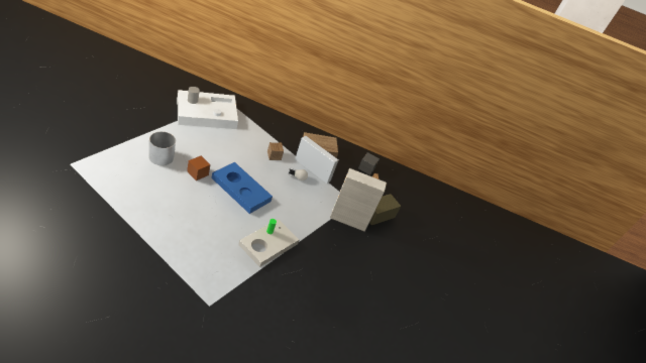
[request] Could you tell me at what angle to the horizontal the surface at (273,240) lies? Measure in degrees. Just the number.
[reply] 1
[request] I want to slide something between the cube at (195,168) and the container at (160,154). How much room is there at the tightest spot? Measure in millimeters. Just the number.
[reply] 36
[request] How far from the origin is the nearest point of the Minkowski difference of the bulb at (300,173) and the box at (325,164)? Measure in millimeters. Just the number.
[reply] 23
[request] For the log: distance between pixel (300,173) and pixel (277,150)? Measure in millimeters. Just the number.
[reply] 72
